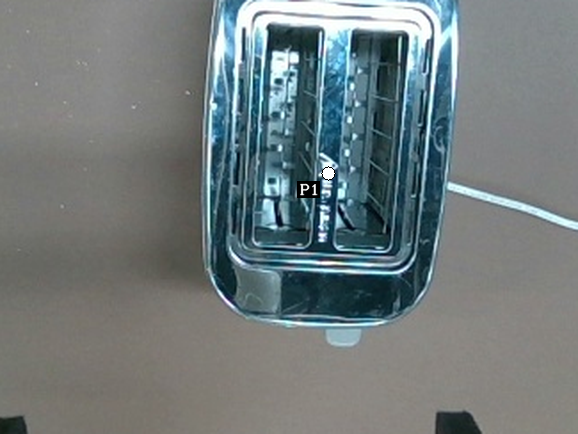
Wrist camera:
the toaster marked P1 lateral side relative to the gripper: right
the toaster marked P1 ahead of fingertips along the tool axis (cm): 27.5
